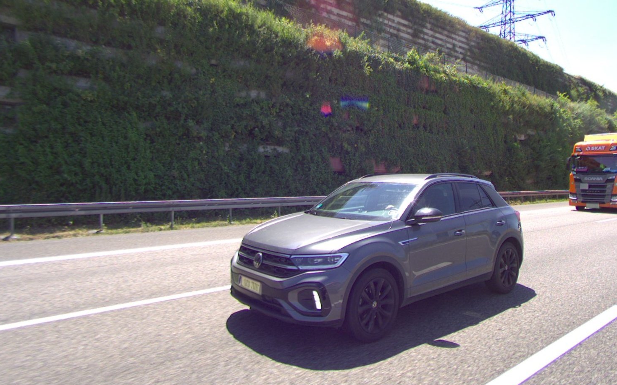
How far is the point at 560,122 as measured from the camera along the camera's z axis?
3893 centimetres

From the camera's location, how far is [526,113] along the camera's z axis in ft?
115

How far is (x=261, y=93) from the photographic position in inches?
751

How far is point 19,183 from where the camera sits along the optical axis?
42.2ft

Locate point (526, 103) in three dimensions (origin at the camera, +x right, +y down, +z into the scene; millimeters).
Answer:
(19125, -7543, 35642)

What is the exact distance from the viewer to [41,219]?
1257cm

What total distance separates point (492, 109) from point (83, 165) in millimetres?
28475

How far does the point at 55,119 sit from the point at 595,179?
2350 centimetres

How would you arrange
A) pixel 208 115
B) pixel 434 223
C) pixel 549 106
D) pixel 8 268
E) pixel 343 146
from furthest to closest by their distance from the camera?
pixel 549 106, pixel 343 146, pixel 208 115, pixel 8 268, pixel 434 223

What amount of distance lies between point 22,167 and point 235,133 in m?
7.64

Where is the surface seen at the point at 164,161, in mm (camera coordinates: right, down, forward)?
(-5336, -1125, 15721)

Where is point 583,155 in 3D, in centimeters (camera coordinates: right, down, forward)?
(1479, -189, 2176)

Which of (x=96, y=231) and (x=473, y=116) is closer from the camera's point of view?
(x=96, y=231)

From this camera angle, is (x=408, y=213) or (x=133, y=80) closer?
(x=408, y=213)

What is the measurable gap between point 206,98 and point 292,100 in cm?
443

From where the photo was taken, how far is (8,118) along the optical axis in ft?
46.0

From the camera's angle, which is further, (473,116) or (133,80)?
(473,116)

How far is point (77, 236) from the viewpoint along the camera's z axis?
1061 centimetres

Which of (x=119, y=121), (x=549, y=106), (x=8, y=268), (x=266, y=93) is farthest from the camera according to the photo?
(x=549, y=106)

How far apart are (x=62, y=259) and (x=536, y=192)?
93.7ft

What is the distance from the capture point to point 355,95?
22537 mm

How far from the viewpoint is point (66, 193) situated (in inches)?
529

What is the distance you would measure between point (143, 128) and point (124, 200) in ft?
9.02
